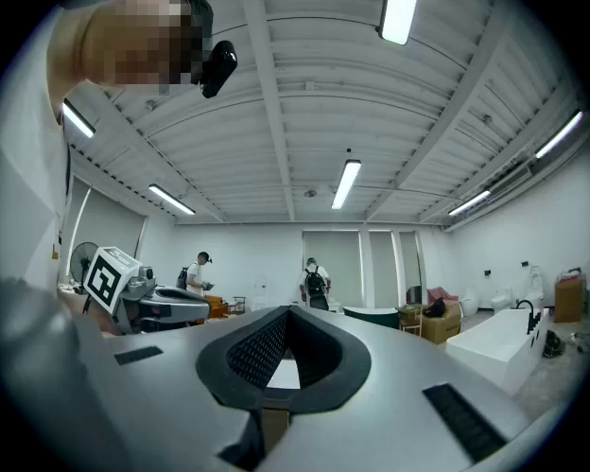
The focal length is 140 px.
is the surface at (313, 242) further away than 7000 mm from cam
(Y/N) N
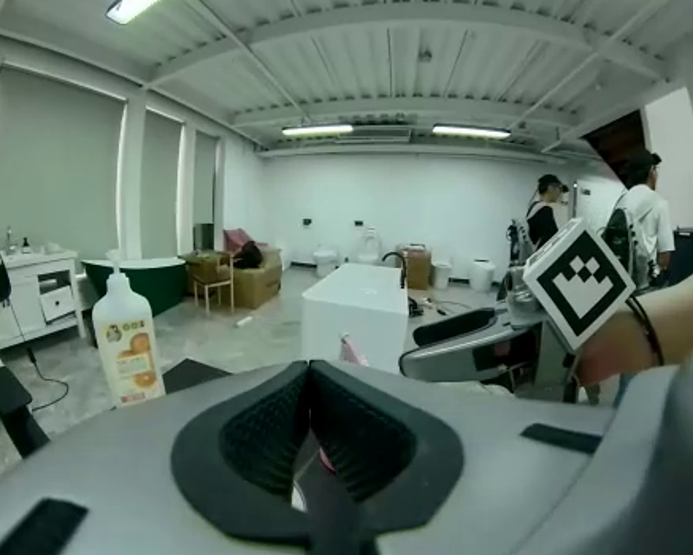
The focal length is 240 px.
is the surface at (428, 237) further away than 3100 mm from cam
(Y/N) Y
